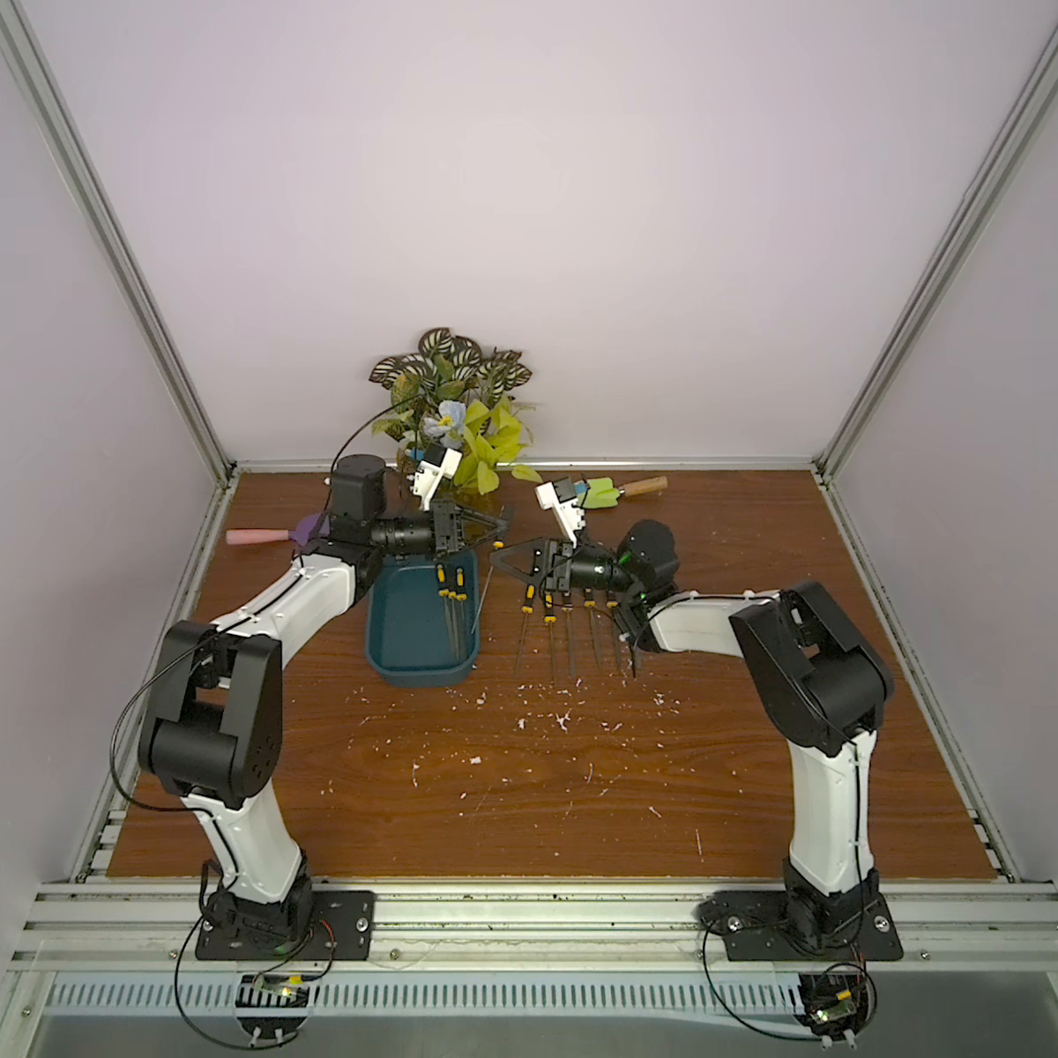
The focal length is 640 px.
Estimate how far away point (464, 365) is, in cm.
103.8
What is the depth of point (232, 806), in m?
0.511
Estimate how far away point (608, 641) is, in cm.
99.2
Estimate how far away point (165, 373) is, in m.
1.069
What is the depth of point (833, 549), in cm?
113.2
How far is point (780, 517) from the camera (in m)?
1.167
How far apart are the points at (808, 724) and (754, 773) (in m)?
0.382
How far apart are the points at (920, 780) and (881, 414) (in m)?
0.607
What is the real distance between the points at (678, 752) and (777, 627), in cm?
38.7
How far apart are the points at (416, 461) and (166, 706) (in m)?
0.419
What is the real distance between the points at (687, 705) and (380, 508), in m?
0.535
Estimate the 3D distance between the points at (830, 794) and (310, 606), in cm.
51.1
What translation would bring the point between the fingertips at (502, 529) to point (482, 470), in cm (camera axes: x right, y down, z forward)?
-2.7, -8.4, 8.0
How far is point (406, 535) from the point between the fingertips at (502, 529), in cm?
13.0
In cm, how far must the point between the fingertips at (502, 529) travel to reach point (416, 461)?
14.2
